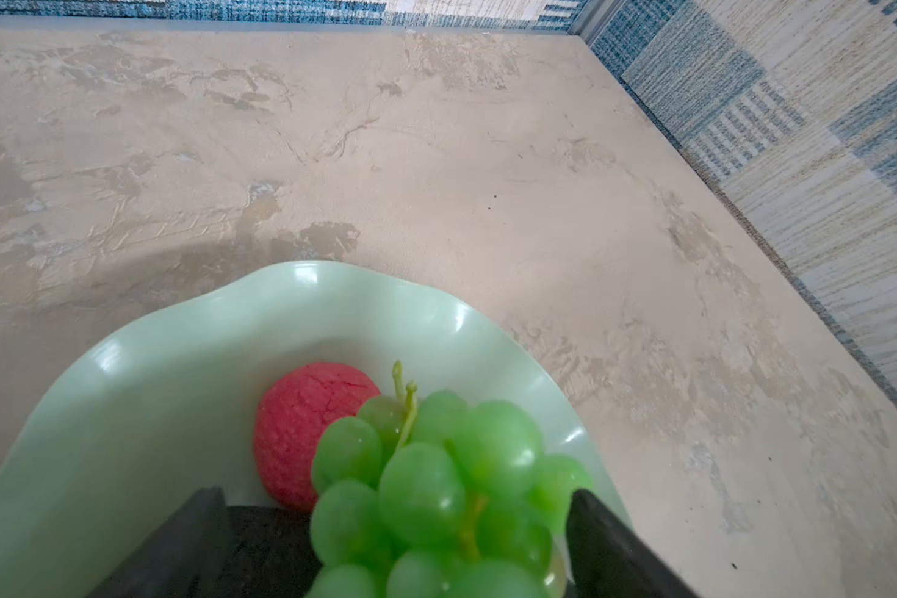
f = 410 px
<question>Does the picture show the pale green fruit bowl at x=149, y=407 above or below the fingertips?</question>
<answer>above</answer>
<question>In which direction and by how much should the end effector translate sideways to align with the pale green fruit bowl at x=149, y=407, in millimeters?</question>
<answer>84 to the left</answer>
